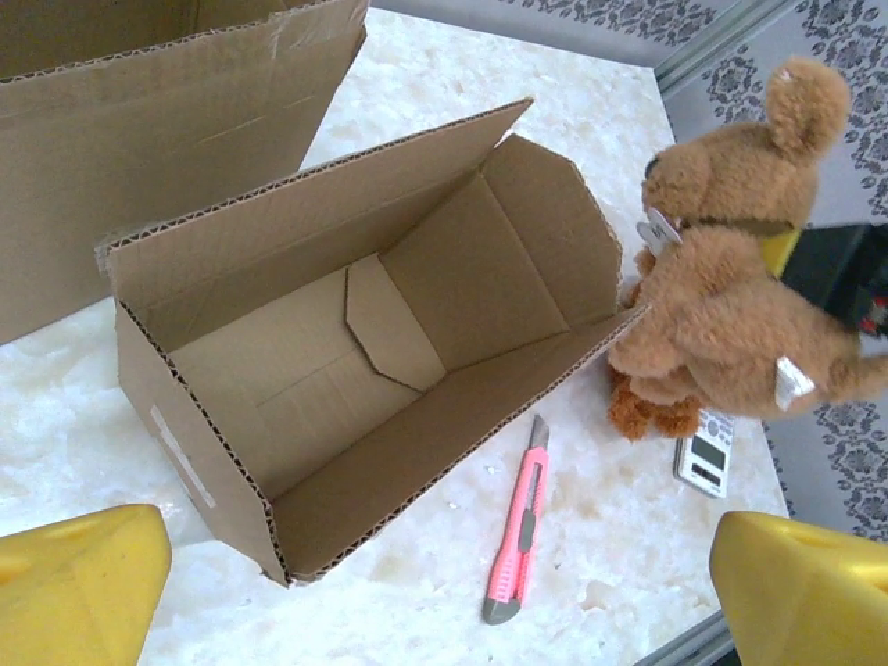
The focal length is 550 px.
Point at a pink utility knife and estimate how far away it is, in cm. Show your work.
Location: (509, 575)
Endpoints: (498, 623), (547, 425)
Size in the image = sqrt((547 - 498)^2 + (623 - 425)^2) = 204 px
True size ≈ 18.3 cm
Distance = focal length * true size / size in the image = 550 * 18.3 / 204 = 49.3 cm
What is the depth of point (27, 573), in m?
0.068
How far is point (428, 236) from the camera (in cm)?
42.6
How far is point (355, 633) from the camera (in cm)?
40.9
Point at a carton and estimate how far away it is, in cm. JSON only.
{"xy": [335, 329], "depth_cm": 45.6}
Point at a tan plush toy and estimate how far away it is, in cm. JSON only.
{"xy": [713, 336], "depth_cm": 35.5}
